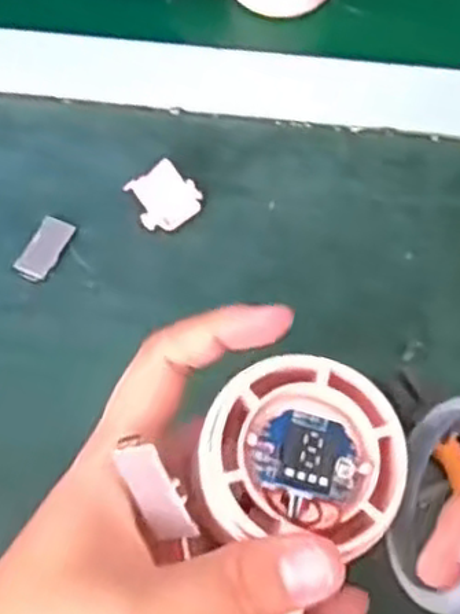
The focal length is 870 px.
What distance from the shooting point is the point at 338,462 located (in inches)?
9.71

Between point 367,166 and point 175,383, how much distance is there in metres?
0.20

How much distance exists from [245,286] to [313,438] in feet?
0.51

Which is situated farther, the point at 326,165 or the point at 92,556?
the point at 326,165

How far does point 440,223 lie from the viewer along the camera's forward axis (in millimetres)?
408

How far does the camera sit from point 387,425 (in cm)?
25.0

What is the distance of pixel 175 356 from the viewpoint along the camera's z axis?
0.26m

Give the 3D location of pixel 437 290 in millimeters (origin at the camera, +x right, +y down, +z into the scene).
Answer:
(92, -8, 394)

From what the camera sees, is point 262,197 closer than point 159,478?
No

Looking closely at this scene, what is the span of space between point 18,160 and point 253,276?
127mm

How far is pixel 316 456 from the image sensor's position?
9.63 inches

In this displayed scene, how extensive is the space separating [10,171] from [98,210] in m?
0.05

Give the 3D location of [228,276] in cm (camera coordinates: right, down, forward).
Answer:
(-0.1, -1.4, 39.3)

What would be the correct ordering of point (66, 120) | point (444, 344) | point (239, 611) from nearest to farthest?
1. point (239, 611)
2. point (444, 344)
3. point (66, 120)

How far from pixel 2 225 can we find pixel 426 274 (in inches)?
7.66

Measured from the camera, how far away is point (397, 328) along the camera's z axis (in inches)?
15.11

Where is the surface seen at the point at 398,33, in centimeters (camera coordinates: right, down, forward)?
(15.0, -24.3, 76.7)

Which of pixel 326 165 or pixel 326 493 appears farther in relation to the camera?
pixel 326 165

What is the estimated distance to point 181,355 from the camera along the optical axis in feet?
0.86

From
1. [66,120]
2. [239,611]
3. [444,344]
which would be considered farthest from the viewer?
[66,120]

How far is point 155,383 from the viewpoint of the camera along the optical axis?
26.0 centimetres

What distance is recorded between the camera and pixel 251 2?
455mm

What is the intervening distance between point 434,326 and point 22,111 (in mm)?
223
